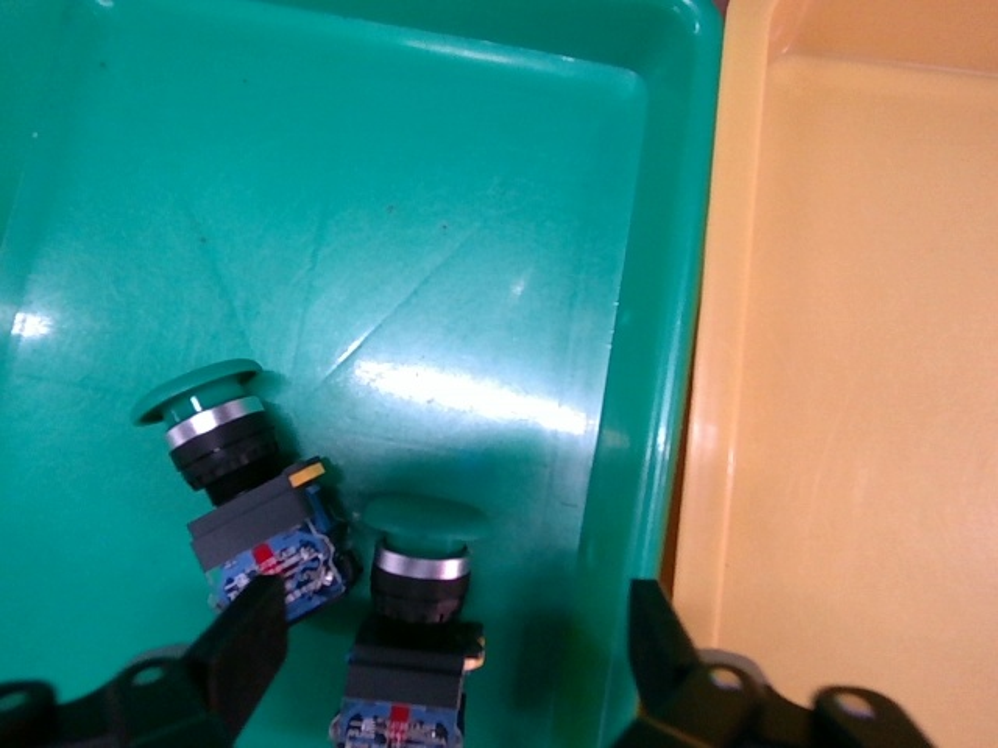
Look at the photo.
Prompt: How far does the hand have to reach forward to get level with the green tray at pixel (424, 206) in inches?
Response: The forward distance from the fingertips along the tool axis to the green tray at pixel (424, 206) is 2.4 in.

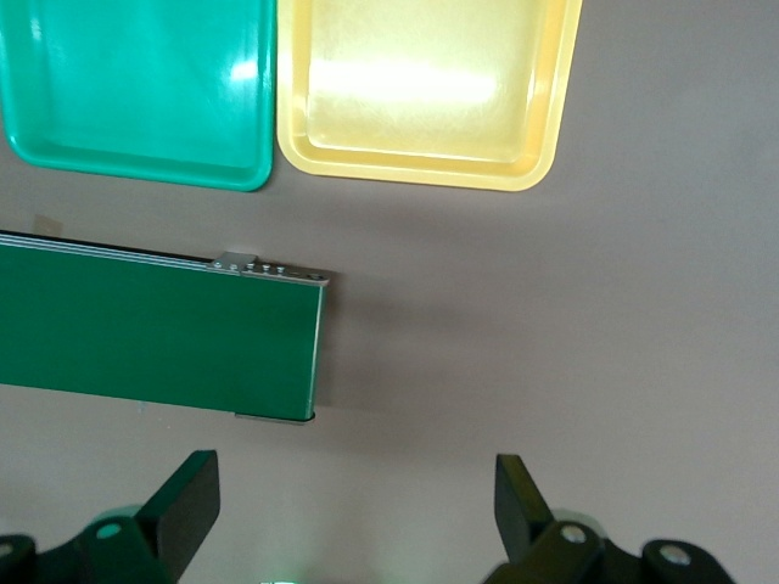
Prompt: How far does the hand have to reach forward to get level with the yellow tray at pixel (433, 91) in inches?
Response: The forward distance from the fingertips along the tool axis to the yellow tray at pixel (433, 91) is 12.6 in.

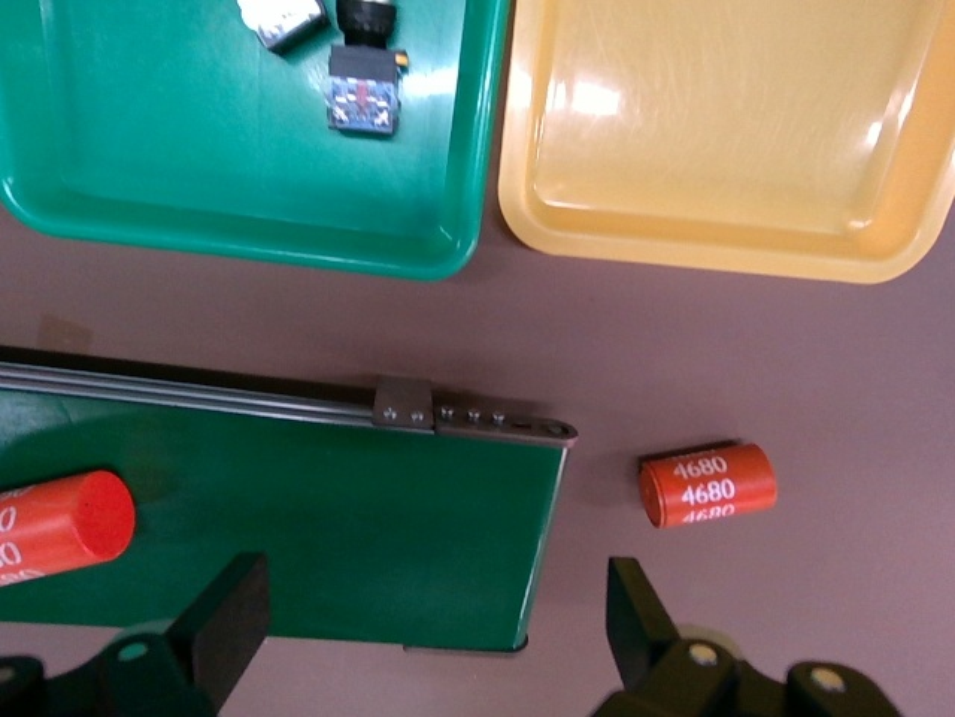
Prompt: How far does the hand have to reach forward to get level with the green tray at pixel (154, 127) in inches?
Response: The forward distance from the fingertips along the tool axis to the green tray at pixel (154, 127) is 6.7 in.

